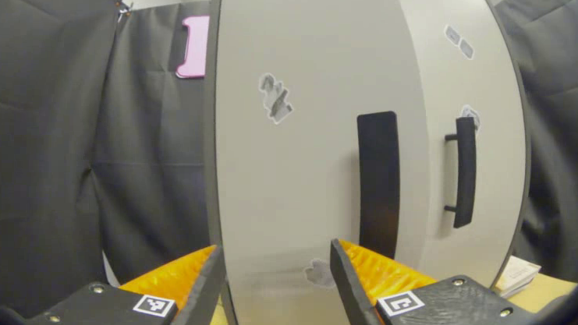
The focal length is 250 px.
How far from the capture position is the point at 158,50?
86.5cm

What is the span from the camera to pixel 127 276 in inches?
30.29

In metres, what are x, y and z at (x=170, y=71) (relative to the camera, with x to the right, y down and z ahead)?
(-0.480, -0.402, 0.858)

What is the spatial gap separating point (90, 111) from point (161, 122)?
0.335 m

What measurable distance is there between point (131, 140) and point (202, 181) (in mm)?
332

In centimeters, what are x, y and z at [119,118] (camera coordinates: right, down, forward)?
(-66.3, -16.9, 80.2)

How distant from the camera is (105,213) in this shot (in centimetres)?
75.9

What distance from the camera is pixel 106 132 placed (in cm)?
78.7

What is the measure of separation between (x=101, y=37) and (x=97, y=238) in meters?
0.989

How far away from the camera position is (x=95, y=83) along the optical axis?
0.762 metres

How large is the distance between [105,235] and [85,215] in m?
0.131

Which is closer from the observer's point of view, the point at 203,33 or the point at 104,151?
the point at 104,151

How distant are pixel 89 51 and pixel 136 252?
3.161 feet

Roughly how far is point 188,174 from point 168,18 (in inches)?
33.52

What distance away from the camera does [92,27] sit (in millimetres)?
687

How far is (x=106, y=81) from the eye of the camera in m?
0.810

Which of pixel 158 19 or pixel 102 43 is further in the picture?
pixel 158 19

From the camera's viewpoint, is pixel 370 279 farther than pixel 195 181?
No

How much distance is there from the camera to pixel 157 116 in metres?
0.826

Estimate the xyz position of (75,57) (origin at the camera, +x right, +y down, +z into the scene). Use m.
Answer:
(-0.853, -0.424, 0.631)

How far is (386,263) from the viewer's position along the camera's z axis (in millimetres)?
122
